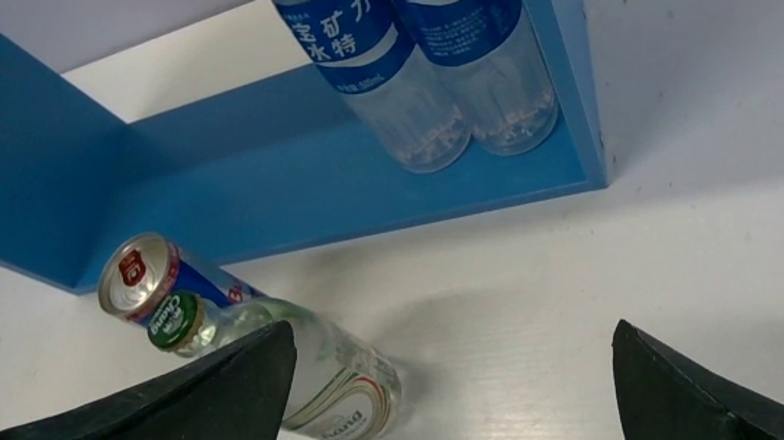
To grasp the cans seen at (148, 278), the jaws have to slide left.
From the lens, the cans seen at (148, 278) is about 31.3 cm away.
